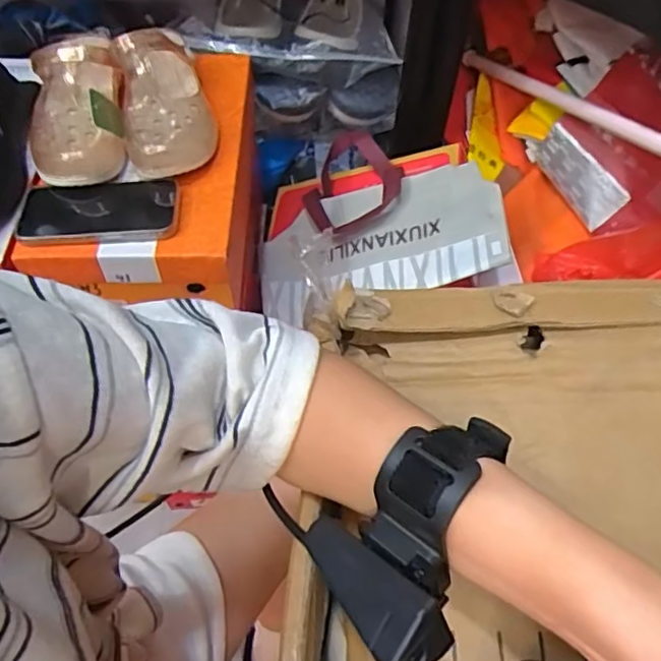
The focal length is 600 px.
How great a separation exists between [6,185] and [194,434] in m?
0.442

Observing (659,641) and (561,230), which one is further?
(561,230)

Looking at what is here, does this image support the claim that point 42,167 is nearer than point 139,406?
No

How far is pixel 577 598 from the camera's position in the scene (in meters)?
0.198

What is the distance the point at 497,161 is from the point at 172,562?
2.264ft

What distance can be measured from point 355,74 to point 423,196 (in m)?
0.194

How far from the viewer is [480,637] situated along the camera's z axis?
0.295 meters

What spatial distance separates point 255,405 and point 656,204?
62.0cm

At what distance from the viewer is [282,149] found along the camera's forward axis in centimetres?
90.1

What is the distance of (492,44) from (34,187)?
0.691 metres

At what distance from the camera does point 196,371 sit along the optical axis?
0.266 metres

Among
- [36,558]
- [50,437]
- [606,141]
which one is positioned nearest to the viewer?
[50,437]

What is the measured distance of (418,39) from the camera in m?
0.733

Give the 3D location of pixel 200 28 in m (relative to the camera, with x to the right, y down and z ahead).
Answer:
(-0.156, -0.362, 0.716)

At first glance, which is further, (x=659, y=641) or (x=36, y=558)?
(x=36, y=558)

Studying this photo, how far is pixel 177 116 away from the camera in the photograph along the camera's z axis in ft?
1.919

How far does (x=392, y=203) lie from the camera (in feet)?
2.369

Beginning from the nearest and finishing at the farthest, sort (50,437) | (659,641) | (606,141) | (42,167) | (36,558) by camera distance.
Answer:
(659,641) < (50,437) < (36,558) < (42,167) < (606,141)

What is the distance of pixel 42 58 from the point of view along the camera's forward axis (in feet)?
1.947

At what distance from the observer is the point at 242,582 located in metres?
0.583

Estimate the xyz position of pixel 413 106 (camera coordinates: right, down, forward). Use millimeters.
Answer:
(115, -310, 825)

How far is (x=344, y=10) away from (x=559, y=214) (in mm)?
387

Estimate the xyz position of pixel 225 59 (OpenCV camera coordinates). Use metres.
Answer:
(-0.125, -0.322, 0.709)
